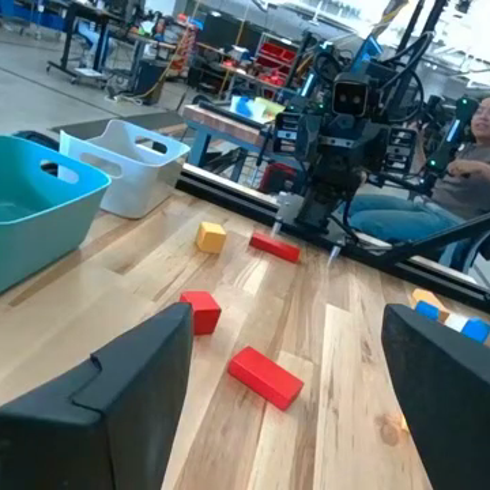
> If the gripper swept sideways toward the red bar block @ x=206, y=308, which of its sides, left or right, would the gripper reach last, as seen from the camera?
left
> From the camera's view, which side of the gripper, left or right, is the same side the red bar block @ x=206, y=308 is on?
left
